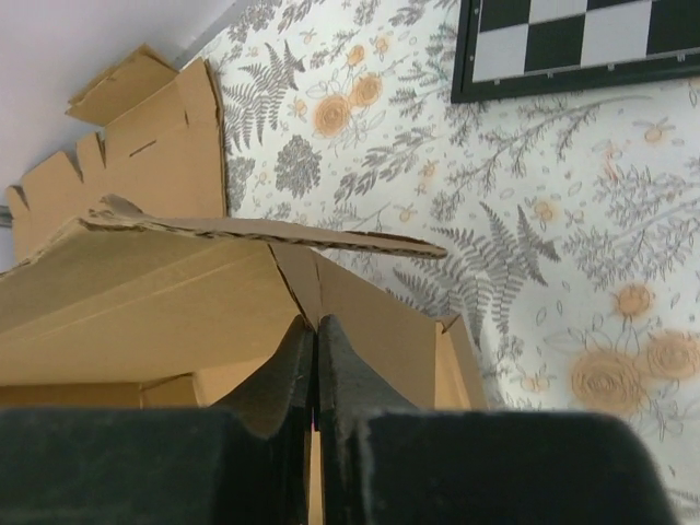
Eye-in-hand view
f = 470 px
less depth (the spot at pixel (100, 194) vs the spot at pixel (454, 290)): the spot at pixel (454, 290)
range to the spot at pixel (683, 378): 11.6 in
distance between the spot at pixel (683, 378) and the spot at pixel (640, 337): 1.2 in
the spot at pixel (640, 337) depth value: 12.1 in
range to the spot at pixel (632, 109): 12.6 in
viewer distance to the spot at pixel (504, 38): 13.6 in
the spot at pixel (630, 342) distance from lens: 12.2 in
